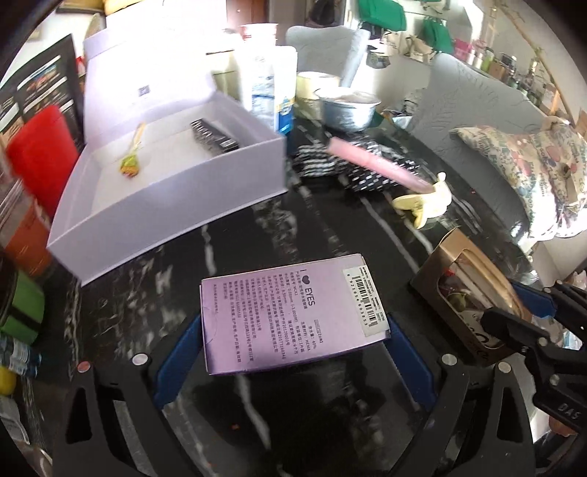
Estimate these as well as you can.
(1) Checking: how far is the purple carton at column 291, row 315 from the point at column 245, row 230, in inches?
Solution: 3.9 in
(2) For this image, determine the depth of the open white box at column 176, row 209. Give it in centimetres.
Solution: 15.8 cm
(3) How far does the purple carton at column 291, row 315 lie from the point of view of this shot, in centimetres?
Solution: 10.3 cm
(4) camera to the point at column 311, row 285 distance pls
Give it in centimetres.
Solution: 11.2 cm
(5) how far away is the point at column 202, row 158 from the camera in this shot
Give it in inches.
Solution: 9.5 in
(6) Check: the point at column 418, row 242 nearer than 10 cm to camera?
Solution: no
